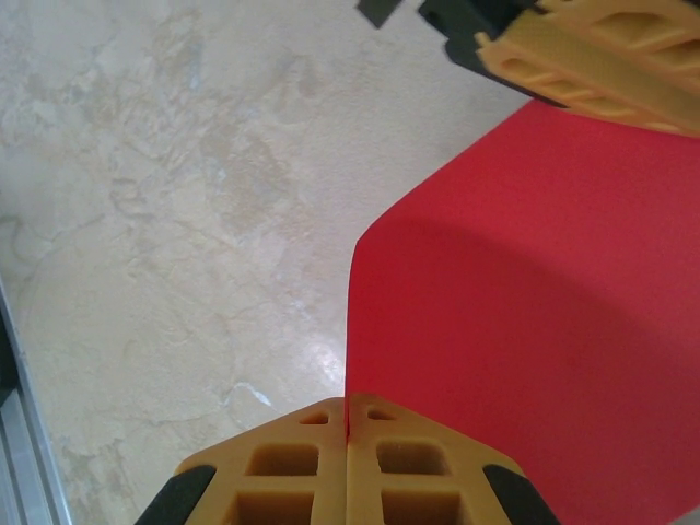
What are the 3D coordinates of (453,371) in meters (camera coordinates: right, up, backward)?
(0.033, -0.035, -0.135)

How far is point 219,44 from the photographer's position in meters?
0.230

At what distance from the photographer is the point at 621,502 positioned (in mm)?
111

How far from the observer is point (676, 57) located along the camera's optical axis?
0.076 metres

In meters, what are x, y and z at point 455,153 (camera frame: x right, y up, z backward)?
(0.038, 0.038, -0.152)

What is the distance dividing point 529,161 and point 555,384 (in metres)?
0.067

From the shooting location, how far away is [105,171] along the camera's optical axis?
10.54 inches

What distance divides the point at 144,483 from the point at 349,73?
0.212 metres

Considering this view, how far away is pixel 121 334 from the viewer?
0.233 meters

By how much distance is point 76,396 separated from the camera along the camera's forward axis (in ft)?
0.808

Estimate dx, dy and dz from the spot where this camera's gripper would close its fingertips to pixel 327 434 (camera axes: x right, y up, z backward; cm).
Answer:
(-0.4, 0.4, 2.1)

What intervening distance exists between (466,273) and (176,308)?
0.146 meters

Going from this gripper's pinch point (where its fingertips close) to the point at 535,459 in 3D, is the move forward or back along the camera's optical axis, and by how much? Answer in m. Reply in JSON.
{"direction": "forward", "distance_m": 0.027}

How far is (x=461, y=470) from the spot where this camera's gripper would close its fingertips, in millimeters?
36

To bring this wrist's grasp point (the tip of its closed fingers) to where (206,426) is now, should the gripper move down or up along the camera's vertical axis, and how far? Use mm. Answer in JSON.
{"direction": "down", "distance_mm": 40}

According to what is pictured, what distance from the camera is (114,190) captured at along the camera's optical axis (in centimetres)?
25.9

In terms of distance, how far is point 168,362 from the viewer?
0.210 m

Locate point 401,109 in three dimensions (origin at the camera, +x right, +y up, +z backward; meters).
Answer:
(0.021, 0.058, -0.166)

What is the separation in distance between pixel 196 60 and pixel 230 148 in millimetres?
67

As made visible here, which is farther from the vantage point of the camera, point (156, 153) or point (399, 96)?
point (156, 153)

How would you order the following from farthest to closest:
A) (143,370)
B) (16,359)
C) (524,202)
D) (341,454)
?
(16,359)
(143,370)
(524,202)
(341,454)

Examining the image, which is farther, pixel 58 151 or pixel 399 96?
pixel 58 151

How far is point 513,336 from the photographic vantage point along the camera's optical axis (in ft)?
0.422

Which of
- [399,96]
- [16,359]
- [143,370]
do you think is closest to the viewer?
[399,96]

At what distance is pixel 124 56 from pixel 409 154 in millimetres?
227

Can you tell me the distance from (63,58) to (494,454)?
1.299ft
